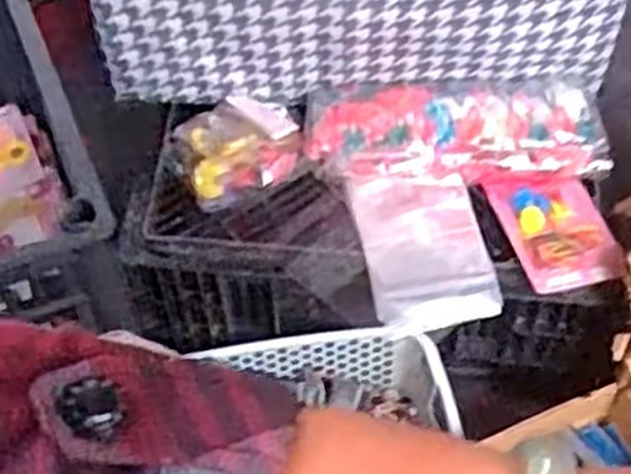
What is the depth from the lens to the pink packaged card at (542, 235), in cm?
73.3
